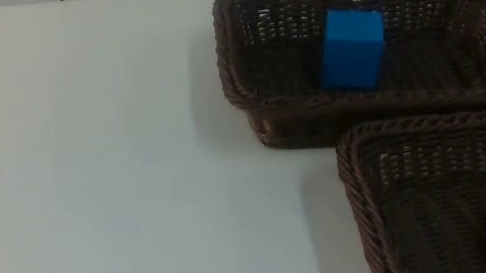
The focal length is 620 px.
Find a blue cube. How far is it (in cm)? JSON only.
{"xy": [352, 48], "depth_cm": 55.3}
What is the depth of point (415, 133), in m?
0.489
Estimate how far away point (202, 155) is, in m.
0.564
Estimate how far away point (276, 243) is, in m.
0.495
